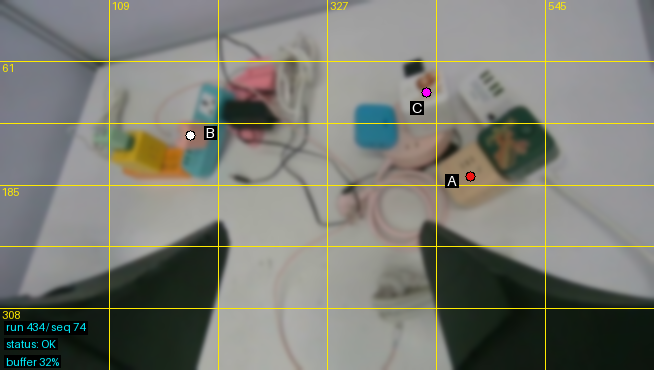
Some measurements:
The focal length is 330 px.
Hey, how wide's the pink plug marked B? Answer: 4.3 cm
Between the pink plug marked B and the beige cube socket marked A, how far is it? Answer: 40.6 cm
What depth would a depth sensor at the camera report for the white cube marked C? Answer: 37.8 cm
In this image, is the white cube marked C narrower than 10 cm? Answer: yes
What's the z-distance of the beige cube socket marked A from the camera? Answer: 37.1 cm
